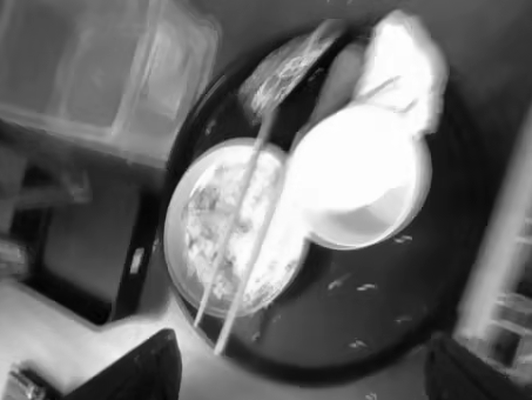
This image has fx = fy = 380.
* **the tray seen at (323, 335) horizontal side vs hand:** right
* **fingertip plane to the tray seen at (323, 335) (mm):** 215
